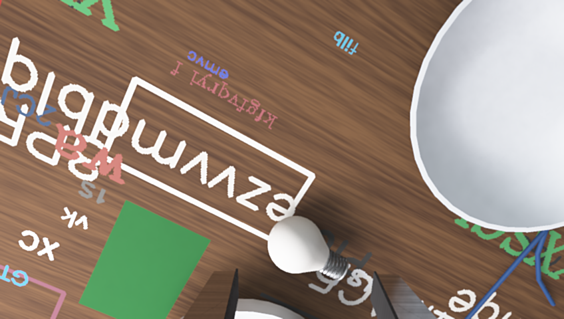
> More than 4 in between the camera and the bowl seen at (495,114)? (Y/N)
Y
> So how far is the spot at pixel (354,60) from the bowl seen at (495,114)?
The distance is about 9.7 cm.
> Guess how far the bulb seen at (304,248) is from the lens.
It's roughly 19.0 cm from the lens.
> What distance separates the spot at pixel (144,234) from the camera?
It's 22.7 cm away.
